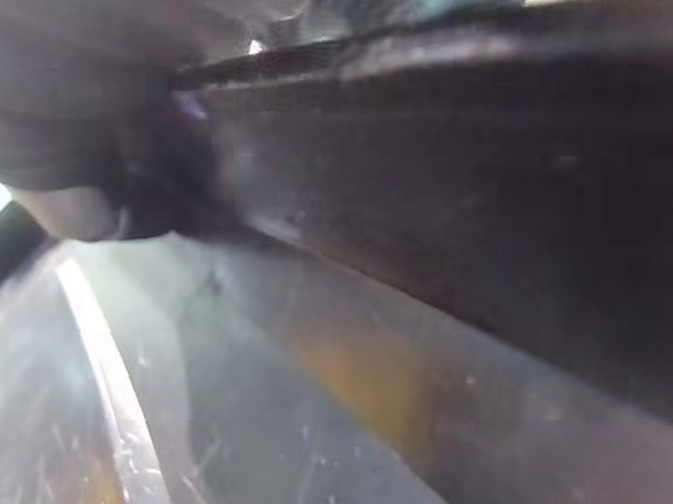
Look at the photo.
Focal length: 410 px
the surface at (52, 44) depth (from camera) ... 2.7 inches
the surface at (117, 268)–the surface at (214, 257) distance ... 2.2 inches
estimated depth of the surface at (491, 67) ... 3.0 inches
the surface at (117, 268) or the surface at (633, 139) nearer camera ... The surface at (633, 139)
est. distance the surface at (13, 463) to the surface at (628, 146) ... 6.1 inches
farthest of the surface at (628, 146) and the surface at (13, 463) ... The surface at (13, 463)
the surface at (214, 257) camera range ... 4.3 inches
the surface at (52, 44) to the surface at (491, 67) straight line ... 3.1 inches
